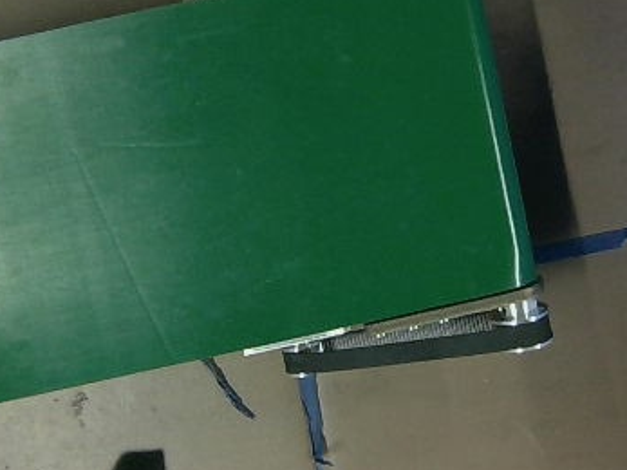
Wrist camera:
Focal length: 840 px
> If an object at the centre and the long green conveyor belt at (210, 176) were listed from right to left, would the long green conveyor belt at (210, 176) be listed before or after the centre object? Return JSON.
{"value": "after"}
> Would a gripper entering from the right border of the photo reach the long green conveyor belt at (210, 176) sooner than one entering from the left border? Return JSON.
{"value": "no"}
